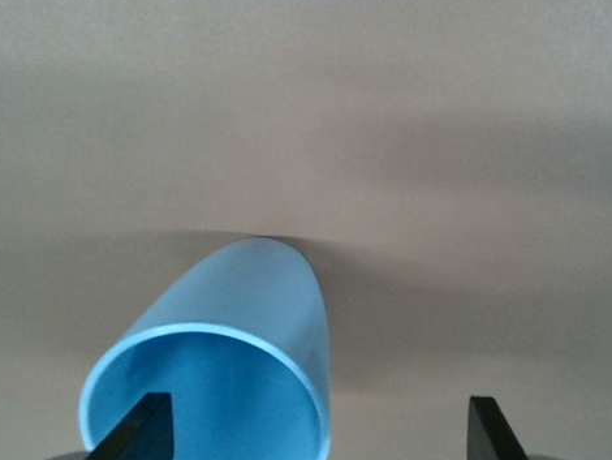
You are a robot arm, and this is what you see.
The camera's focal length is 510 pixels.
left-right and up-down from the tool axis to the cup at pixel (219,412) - 4.7 cm left, 2.5 cm down
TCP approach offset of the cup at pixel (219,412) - 4.4 cm
